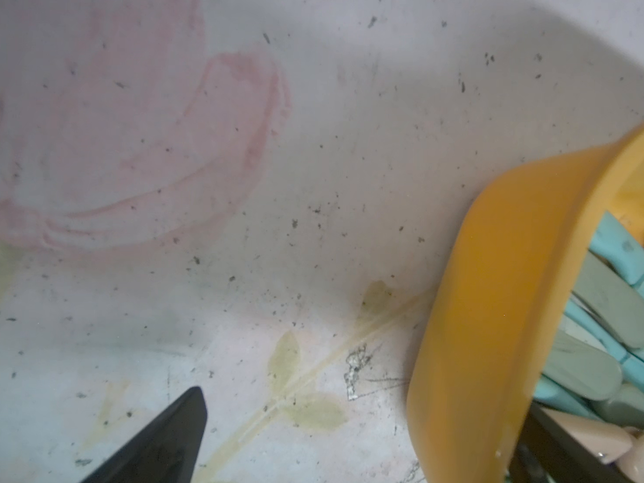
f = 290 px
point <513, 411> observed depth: 67 millimetres
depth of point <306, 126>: 115 millimetres
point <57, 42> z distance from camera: 102 millimetres
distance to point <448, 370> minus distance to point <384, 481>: -44 millimetres
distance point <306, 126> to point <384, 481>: 158 millimetres
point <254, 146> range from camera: 113 millimetres
